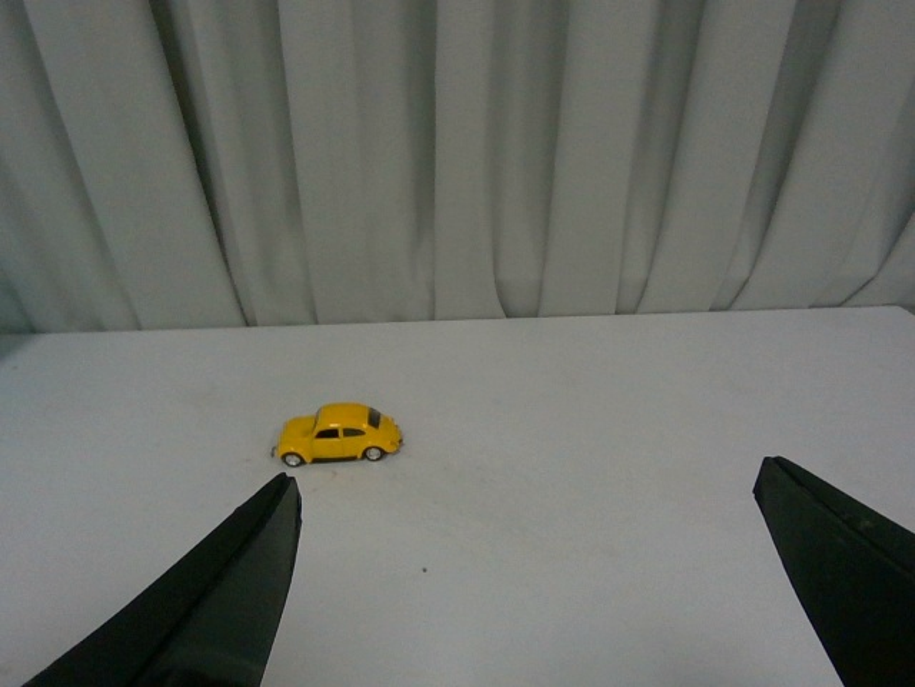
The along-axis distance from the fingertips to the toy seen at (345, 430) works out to 29.0 cm.
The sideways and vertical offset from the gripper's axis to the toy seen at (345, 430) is 10.0 cm to the left and 21.7 cm down.
